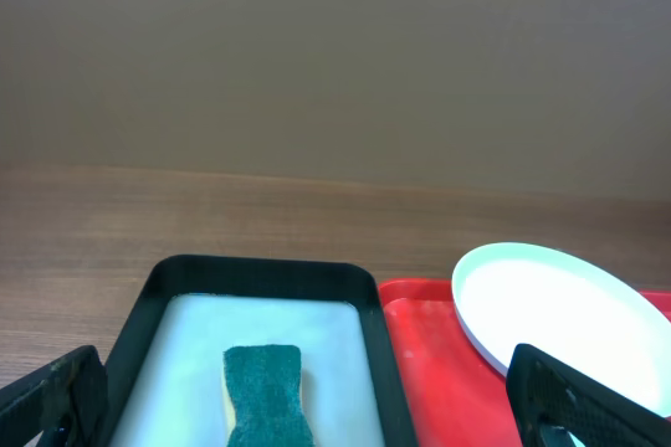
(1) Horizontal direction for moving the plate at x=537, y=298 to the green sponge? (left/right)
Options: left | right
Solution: left
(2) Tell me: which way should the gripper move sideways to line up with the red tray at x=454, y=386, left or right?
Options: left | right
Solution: right
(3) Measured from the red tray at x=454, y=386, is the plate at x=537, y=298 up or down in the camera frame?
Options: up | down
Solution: up
